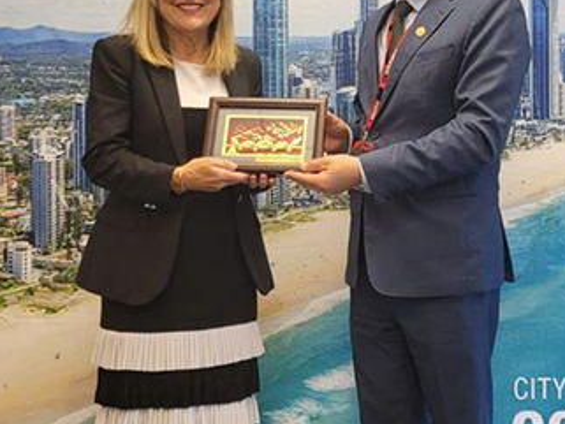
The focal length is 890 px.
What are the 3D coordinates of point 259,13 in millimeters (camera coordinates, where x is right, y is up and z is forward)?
(-64, 573, 2594)

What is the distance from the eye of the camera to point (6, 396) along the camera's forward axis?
258 cm

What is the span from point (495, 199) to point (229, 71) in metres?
0.68

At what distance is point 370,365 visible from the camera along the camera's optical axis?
6.88ft

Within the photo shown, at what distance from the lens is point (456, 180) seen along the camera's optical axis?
1.93 metres

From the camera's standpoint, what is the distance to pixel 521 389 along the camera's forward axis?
2.46 m

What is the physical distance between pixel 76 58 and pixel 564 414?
1724 mm

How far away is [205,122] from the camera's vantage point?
2.04 meters

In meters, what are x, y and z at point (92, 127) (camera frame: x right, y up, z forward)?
(-0.42, 0.19, 2.03)

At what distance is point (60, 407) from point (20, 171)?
2.23 ft

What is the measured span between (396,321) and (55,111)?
3.97ft

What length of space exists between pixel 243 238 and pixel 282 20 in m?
0.81

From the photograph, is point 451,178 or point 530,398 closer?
point 451,178

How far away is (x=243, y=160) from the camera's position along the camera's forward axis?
1923 mm

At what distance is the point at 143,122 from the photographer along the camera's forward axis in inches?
80.1

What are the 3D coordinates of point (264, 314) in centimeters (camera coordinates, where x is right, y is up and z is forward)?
(-5, -29, 255)

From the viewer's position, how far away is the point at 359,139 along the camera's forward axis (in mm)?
2077

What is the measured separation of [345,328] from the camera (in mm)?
2525

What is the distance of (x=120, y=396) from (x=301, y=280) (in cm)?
71

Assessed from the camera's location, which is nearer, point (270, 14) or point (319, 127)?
point (319, 127)

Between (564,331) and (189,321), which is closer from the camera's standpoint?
(189,321)
